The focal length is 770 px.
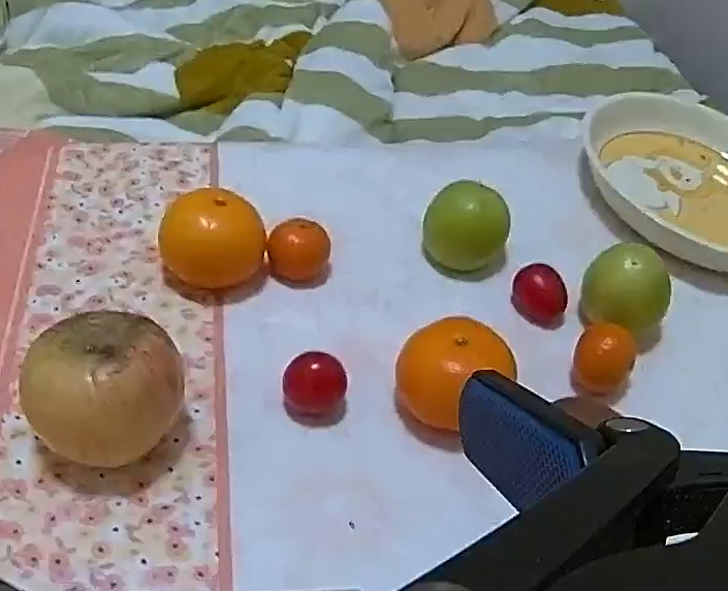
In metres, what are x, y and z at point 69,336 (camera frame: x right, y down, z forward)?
(-0.125, 0.019, 0.314)

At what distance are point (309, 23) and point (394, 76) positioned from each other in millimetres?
148

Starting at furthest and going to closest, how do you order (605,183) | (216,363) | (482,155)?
(482,155)
(605,183)
(216,363)

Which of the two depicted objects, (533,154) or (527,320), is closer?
(527,320)

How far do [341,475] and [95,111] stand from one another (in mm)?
650

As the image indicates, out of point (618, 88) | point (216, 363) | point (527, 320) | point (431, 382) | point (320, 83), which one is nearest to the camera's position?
point (431, 382)

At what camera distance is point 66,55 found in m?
0.939

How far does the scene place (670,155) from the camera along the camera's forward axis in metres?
0.586

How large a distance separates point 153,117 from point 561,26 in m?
0.680

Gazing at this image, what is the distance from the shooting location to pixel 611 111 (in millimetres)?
577

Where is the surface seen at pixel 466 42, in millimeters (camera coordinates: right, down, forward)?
(161, -368, 1102)

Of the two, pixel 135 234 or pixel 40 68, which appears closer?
pixel 135 234

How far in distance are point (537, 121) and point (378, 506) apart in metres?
0.688

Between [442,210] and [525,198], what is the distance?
10.6cm

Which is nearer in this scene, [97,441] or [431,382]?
[97,441]

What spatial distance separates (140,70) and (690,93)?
77.5cm

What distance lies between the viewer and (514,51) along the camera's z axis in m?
1.093

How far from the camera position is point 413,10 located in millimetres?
1070

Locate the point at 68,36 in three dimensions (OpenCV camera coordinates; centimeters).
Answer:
(-39.4, -34.9, 94.7)

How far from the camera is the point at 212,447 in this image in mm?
355

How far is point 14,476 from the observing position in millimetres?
322

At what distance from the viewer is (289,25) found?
104.0 centimetres

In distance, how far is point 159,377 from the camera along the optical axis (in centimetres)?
31.3
